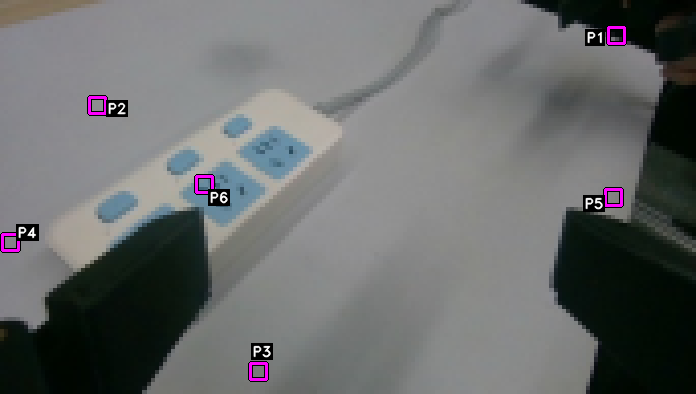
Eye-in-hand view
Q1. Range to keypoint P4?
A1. 7.7in

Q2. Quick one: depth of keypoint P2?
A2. 10.6in

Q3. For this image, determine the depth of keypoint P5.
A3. 11.1in

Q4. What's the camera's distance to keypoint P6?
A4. 8.0in

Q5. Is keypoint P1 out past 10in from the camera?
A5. yes

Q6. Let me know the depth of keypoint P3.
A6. 6.8in

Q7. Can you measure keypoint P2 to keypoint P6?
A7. 5.6in

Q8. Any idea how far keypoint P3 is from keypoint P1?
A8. 23.7in

